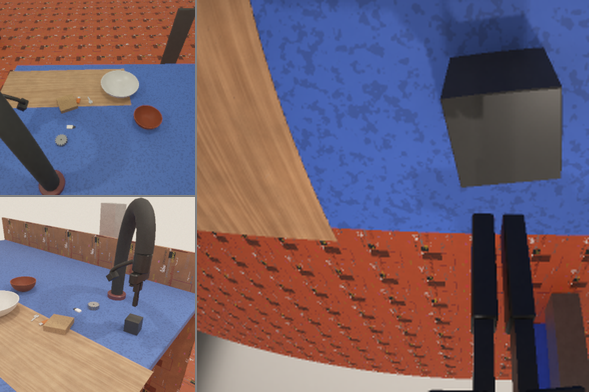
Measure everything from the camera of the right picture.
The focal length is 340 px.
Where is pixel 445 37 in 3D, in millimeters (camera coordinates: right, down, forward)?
(26, -86, 166)

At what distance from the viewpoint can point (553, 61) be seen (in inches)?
6.29

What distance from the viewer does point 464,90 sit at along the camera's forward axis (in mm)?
139

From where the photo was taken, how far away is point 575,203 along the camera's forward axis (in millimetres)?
228

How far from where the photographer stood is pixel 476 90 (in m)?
0.14

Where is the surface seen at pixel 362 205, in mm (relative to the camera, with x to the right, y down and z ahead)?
(-25, 7, 275)

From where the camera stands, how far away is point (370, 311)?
260.0cm

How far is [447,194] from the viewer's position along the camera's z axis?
0.814 feet

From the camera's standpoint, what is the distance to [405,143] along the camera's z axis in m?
0.22

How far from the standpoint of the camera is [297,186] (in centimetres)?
27.5

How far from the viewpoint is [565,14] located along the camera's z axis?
0.14m
